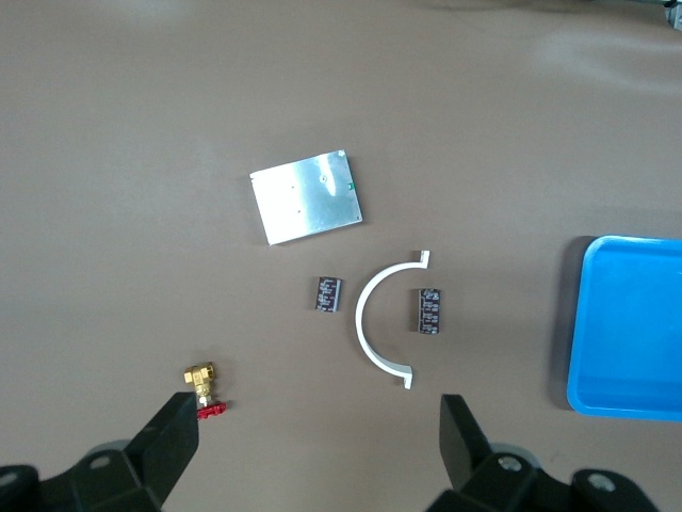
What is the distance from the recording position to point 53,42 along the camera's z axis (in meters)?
0.56

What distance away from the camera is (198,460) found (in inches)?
24.24

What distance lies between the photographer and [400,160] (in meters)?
0.59

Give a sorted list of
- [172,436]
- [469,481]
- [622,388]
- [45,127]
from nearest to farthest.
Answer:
[469,481], [172,436], [45,127], [622,388]

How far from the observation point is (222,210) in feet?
1.93

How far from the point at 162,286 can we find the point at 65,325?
0.15 metres

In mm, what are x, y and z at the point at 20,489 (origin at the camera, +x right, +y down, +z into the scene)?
(-76, 54, 97)

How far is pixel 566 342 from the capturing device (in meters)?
0.62

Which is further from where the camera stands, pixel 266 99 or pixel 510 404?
pixel 510 404

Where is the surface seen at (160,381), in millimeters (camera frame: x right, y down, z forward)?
(-271, 178, 606)

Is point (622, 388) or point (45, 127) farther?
point (622, 388)

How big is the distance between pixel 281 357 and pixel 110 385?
0.840 ft

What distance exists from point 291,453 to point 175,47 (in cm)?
60.9

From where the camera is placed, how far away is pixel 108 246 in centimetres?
58.9

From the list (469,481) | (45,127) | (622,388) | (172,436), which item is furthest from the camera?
(622,388)

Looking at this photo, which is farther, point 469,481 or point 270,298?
point 270,298

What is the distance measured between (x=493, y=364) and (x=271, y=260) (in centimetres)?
36.5

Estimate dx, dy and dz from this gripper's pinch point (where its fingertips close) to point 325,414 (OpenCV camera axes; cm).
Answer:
(-1.8, 16.7, 45.2)

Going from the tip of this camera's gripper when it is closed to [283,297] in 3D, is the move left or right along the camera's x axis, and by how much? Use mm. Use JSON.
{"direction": "left", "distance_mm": 78}

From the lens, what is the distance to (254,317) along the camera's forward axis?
0.60m

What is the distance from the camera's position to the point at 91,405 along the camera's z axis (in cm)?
60.5

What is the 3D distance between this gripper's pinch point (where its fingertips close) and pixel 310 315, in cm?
44.2

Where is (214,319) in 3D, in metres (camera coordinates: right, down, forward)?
(-0.189, 0.086, 0.601)

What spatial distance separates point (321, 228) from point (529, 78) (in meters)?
0.37

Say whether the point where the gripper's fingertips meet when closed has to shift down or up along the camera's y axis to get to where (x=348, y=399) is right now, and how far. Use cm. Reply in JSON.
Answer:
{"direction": "down", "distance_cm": 14.5}

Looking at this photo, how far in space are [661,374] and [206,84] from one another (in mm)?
796

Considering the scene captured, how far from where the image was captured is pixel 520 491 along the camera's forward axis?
0.309 feet
